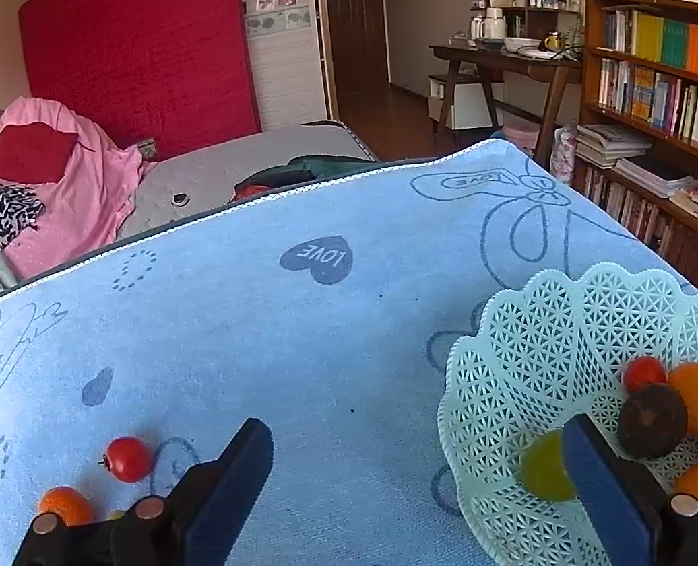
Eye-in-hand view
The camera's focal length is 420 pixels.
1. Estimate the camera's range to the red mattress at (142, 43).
232.3cm
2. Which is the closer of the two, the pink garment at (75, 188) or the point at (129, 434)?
the point at (129, 434)
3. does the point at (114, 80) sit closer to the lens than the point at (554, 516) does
no
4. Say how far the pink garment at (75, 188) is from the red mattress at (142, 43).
172.5cm
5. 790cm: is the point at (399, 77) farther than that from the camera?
no
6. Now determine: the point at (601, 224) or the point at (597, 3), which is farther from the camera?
the point at (597, 3)
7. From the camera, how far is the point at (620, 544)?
5.9cm
